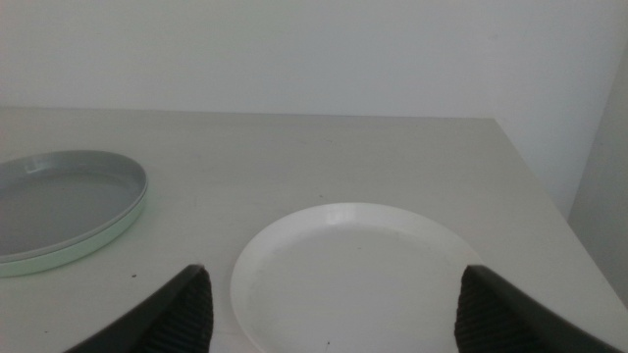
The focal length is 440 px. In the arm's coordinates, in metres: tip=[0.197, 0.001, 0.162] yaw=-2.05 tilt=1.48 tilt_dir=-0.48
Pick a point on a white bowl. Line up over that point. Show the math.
White bowl: pixel (354, 275)
Where the gripper would land: below the picture
Gap right in the picture ≈ 0.021 m
Gap up in the picture ≈ 0.185 m
Picture right, in the arm's axes = (cos(yaw), sin(yaw)) = (cos(-2.05), sin(-2.05)) = (-0.461, -0.887)
Picture up, in the arm's axes = (-sin(yaw), cos(yaw)) = (0.887, -0.461)
Move = gap right · picture right + gap up · picture up = 0.021 · (-0.461, -0.887) + 0.185 · (0.887, -0.461) = (0.154, -0.104) m
Target = tip + move = (0.197, 0.001) + (0.154, -0.104) = (0.351, -0.103) m
Length of the move = √(0.154² + (-0.104)²) = 0.186 m
Lined up already (within 0.02 m)? 0.186 ≥ 0.02, so no
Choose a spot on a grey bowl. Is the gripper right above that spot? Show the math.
Grey bowl: pixel (64, 200)
Where the gripper would land: below the picture
Gap right in the picture ≈ -0.262 m
Gap up in the picture ≈ 0.298 m
Picture right, in the arm's axes = (cos(yaw), sin(yaw)) = (cos(-2.05), sin(-2.05)) = (-0.461, -0.887)
Picture up, in the arm's axes = (-sin(yaw), cos(yaw)) = (0.887, -0.461)
Move = gap right · picture right + gap up · picture up = -0.262 · (-0.461, -0.887) + 0.298 · (0.887, -0.461) = (0.385, 0.095) m
Target = tip + move = (0.197, 0.001) + (0.385, 0.095) = (0.582, 0.096) m
Length of the move = √(0.385² + 0.095²) = 0.397 m
Lined up (within 0.02 m)? 0.397 ≥ 0.02, so no
